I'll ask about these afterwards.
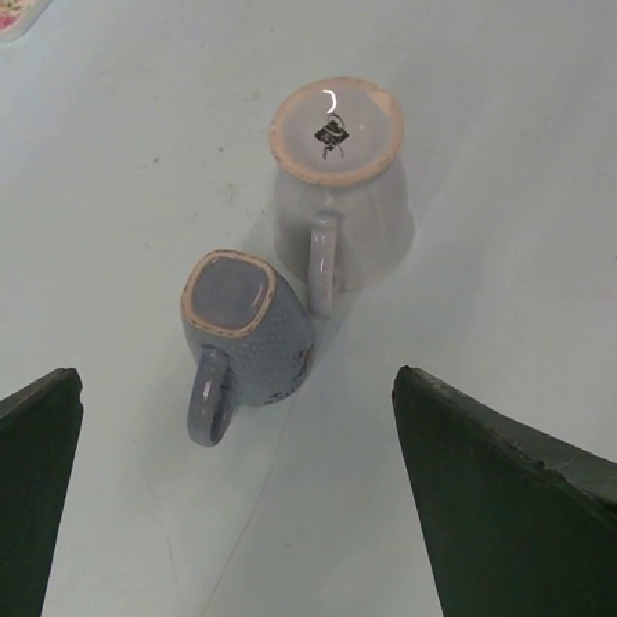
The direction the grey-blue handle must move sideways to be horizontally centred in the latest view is right.
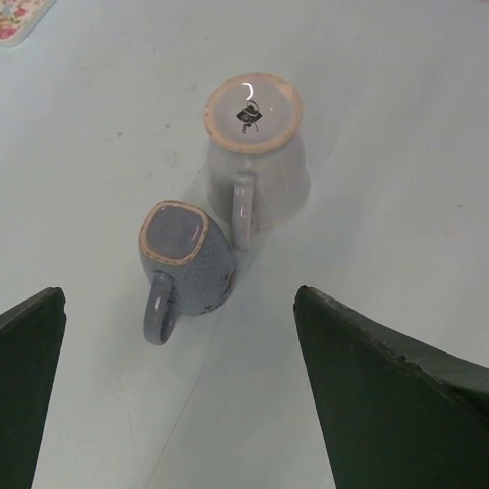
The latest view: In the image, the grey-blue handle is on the left.
